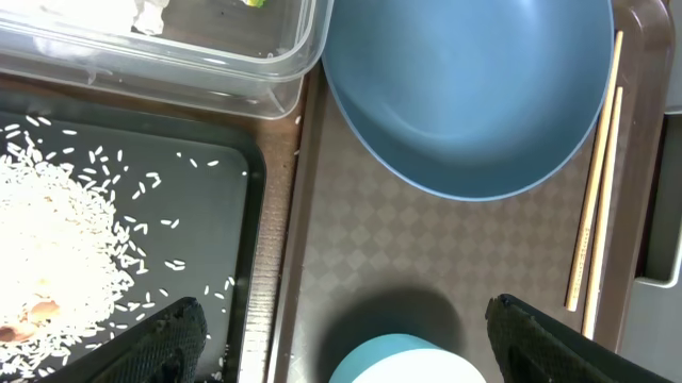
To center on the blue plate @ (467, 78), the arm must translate right.
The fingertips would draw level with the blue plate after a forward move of 20.3 cm.
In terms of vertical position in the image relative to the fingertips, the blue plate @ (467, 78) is further up.
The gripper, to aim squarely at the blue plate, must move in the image up.
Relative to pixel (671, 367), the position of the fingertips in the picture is higher.
